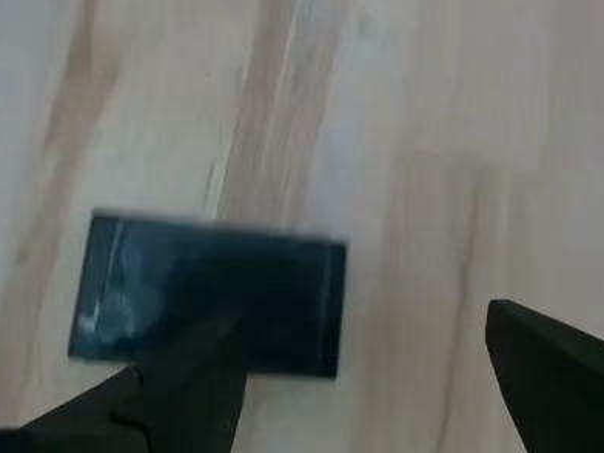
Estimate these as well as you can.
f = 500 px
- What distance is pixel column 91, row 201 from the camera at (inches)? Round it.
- 5in
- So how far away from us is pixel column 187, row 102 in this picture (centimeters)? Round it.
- 14cm
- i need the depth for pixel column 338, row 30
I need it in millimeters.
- 147mm
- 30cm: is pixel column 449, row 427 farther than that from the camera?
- nope
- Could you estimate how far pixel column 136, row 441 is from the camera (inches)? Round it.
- 2in
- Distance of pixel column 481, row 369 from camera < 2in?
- nope
